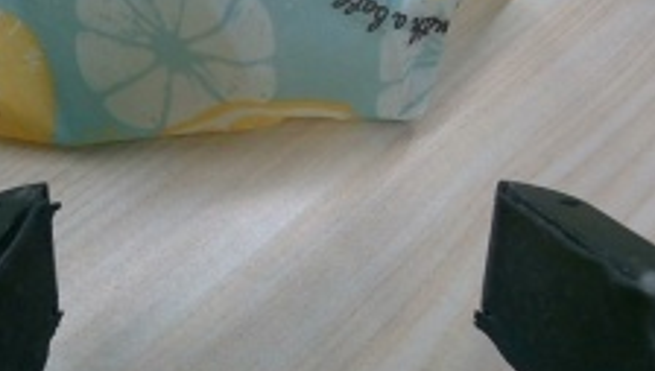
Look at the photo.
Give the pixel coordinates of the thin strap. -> thin strap not found
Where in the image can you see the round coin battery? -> no round coin battery in view
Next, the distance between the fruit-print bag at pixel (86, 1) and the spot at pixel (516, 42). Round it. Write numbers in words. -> eleven centimetres
